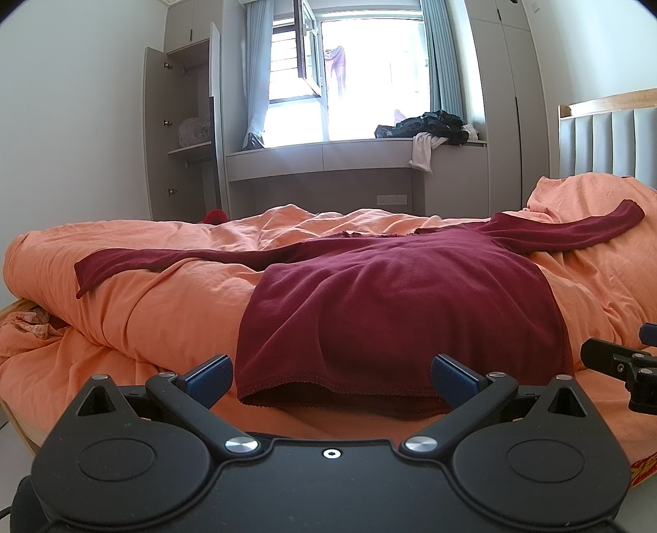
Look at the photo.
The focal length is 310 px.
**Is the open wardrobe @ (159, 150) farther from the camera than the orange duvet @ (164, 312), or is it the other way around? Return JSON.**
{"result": "open wardrobe"}

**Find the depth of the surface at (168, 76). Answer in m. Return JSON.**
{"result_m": 1.76}

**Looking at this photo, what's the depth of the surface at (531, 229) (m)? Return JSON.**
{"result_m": 0.55}

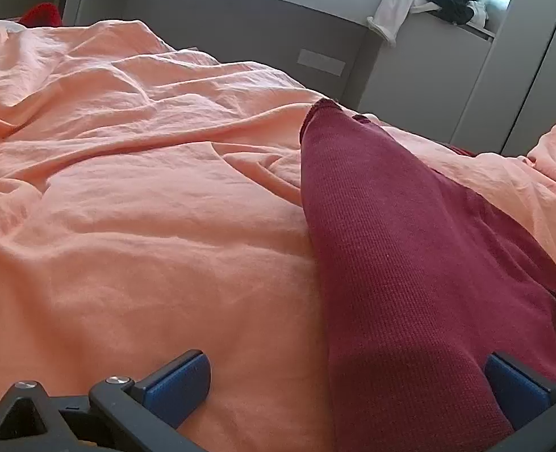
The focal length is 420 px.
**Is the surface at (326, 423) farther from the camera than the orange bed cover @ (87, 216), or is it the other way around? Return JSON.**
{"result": "orange bed cover @ (87, 216)"}

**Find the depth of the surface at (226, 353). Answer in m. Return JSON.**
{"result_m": 0.15}

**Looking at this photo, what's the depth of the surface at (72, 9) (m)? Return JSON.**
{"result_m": 1.48}

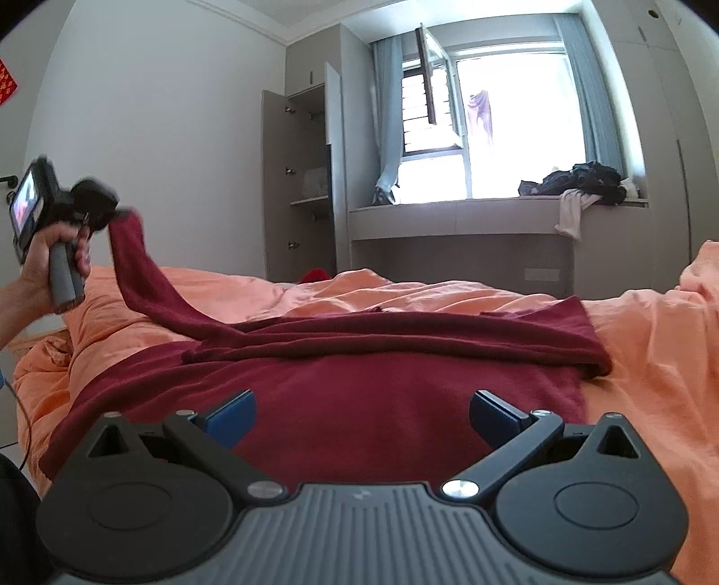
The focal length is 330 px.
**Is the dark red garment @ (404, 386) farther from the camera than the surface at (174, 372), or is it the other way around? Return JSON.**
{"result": "surface at (174, 372)"}

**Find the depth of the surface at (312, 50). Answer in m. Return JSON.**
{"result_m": 1.96}

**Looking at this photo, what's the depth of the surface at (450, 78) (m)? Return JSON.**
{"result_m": 2.08}

